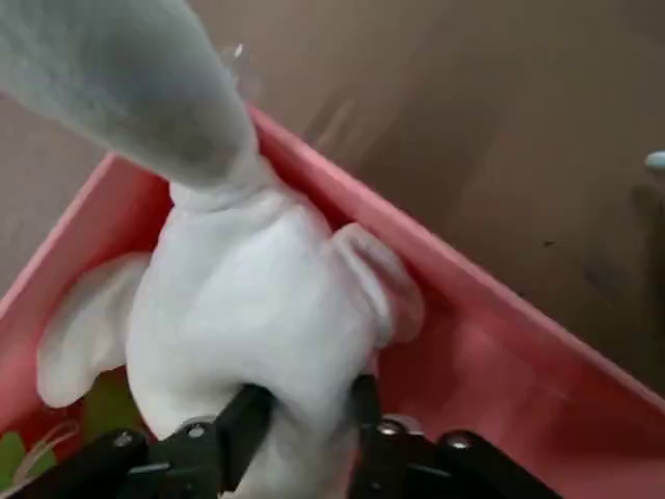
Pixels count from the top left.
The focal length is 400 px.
[request] Is the spot at pixel (x=414, y=434) out past 4 cm from the camera? (yes/no)
[reply] yes
[request] Order the spot at pixel (x=286, y=348) and the spot at pixel (x=573, y=233) by distance to the camera: which is closest?
[reply] the spot at pixel (x=286, y=348)
[request] Could you estimate how far the spot at pixel (x=36, y=43) is from the camera in centimeters? Round it.
[reply] ~7 cm
[request] what depth is the spot at pixel (x=148, y=184) at
I need it in centimeters. Round it.
[reply] ~15 cm
